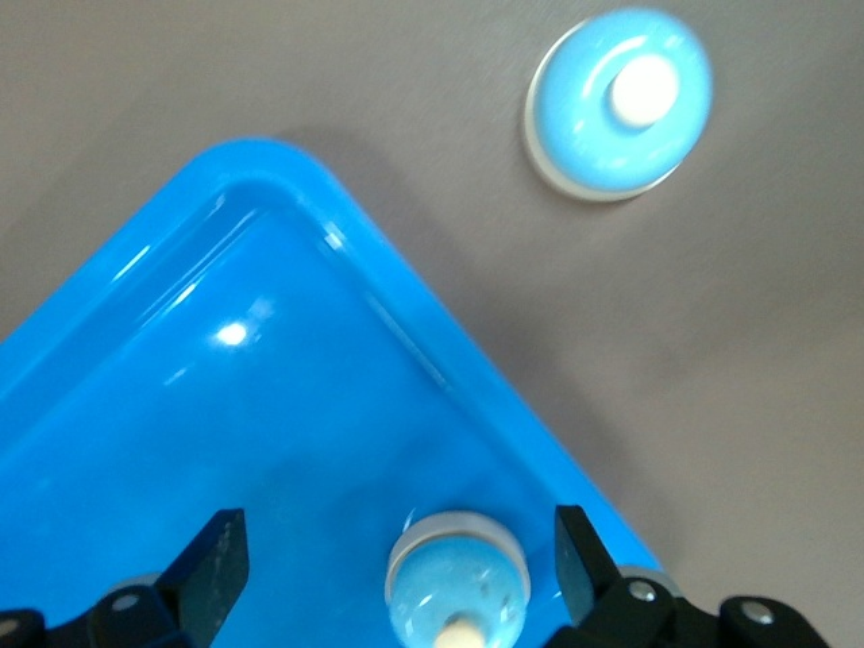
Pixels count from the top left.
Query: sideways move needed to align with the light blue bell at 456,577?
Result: 2.0 centimetres to the right
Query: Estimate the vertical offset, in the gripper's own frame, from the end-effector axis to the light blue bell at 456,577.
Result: 4.5 centimetres down
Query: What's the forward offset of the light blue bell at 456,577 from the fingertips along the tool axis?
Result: 3.8 centimetres
